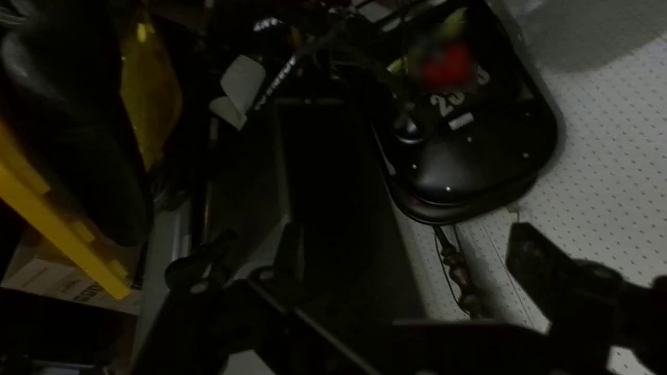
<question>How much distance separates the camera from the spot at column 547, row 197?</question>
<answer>~1.120 meters</answer>
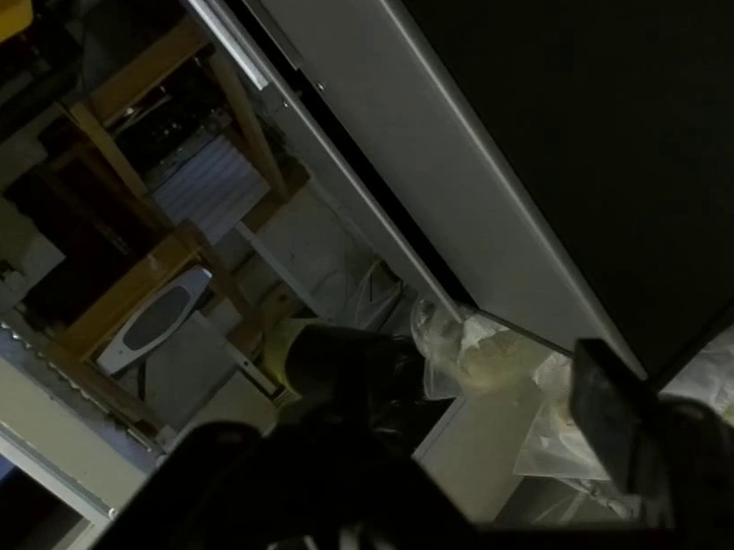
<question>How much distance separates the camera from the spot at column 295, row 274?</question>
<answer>~2.389 meters</answer>
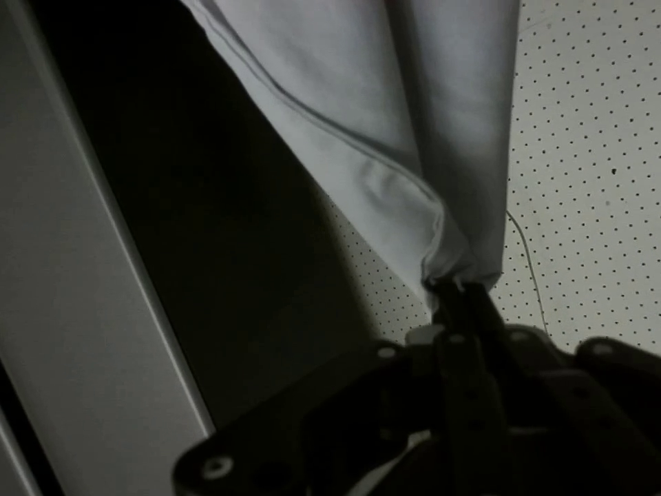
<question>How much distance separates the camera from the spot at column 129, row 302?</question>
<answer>~0.731 meters</answer>
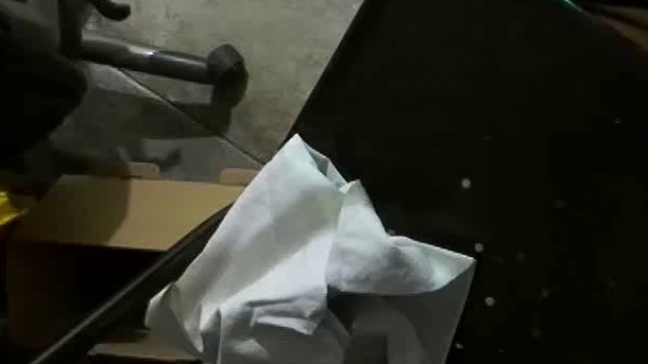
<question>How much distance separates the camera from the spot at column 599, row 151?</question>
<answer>~0.528 meters</answer>
